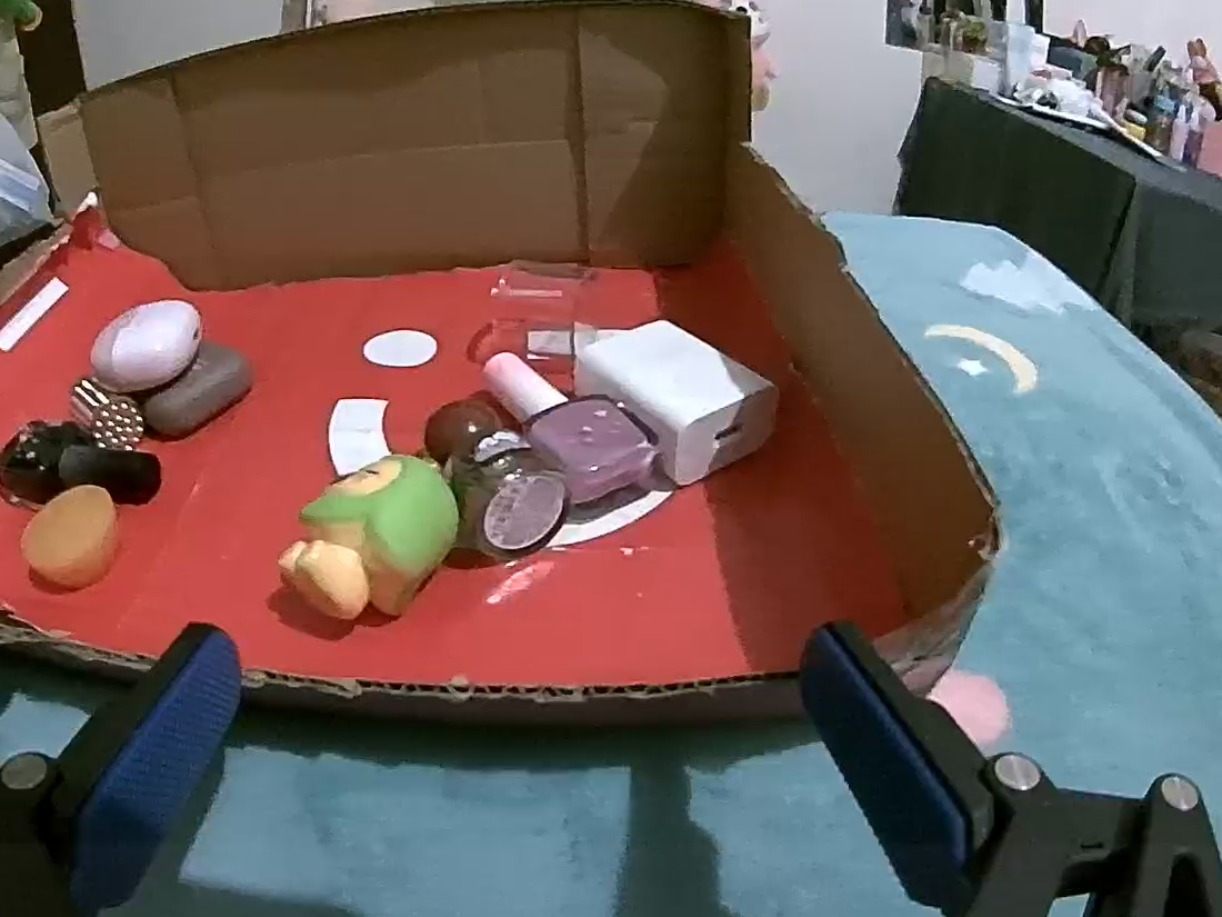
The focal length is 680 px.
Q1. the figurine at (382, 526), width
Reply in plain English.
A1. Maybe 1.9 inches.

Q2. Quick one: depth of the figurine at (382, 526)? Reply in plain English.
A2. About 6.3 inches.

Q3. Tell me the distance from the viewpoint to the purple polish bottle. Reply in plain English.
A3. I'd estimate 8.0 inches.

Q4. How far does the camera sit from the white cube? Reply in plain English.
A4. Somewhere near 7.9 inches.

